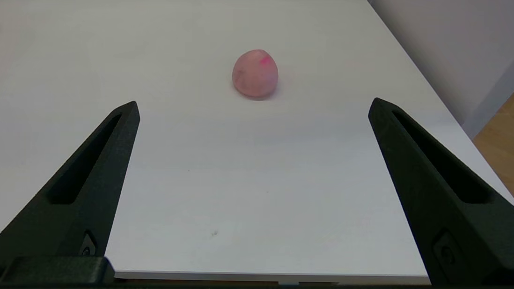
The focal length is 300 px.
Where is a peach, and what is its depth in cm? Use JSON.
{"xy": [255, 74], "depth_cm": 37.2}
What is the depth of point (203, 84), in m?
0.413
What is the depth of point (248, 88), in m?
0.382
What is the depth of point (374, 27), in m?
0.534
